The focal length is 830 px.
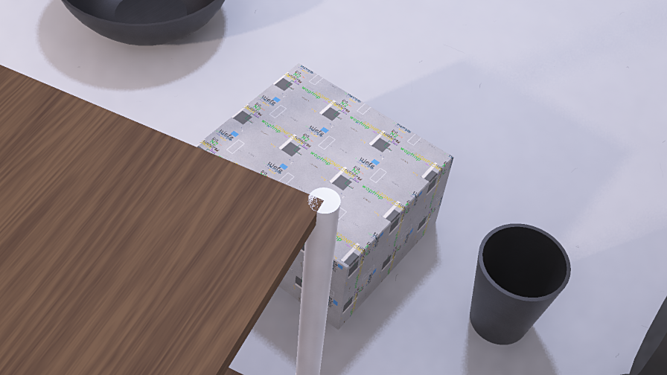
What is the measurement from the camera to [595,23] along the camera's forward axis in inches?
36.34

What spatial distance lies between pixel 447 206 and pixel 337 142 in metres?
0.139

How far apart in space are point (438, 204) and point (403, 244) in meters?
0.052

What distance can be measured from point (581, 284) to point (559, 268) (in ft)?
0.308

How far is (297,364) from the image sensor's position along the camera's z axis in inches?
15.39

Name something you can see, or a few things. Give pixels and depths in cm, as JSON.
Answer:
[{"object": "cup", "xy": [519, 273], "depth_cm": 66.7}, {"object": "box", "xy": [348, 160], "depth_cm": 65.6}]

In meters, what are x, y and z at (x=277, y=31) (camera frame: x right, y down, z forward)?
(-0.059, -0.165, 0.880)

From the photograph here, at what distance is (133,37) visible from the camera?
0.794 m

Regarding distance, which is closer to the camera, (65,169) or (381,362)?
(65,169)

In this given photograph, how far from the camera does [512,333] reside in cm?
64.5

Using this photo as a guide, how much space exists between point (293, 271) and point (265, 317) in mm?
48

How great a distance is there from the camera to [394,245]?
2.175 feet

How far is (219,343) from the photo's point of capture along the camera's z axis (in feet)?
0.845

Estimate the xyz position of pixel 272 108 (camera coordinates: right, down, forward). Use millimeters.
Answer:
(-51, -65, 686)

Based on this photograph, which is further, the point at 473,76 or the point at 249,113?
the point at 473,76

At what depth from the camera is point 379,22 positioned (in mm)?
899

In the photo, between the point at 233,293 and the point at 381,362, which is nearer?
the point at 233,293

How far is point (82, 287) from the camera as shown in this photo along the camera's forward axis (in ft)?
0.874
